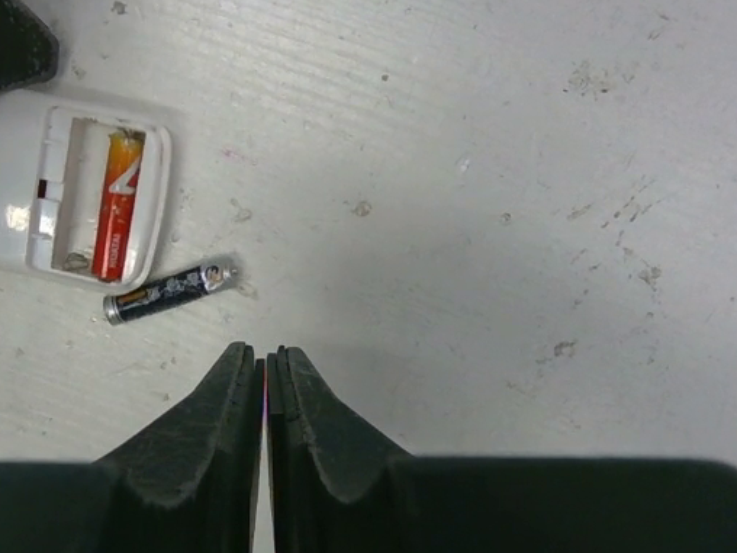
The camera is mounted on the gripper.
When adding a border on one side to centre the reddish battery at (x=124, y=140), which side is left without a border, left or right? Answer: right
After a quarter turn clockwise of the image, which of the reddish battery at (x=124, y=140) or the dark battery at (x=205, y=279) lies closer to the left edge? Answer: the dark battery
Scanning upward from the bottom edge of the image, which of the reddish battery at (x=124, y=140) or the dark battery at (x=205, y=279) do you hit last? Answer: the reddish battery
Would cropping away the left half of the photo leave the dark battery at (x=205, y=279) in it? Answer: no
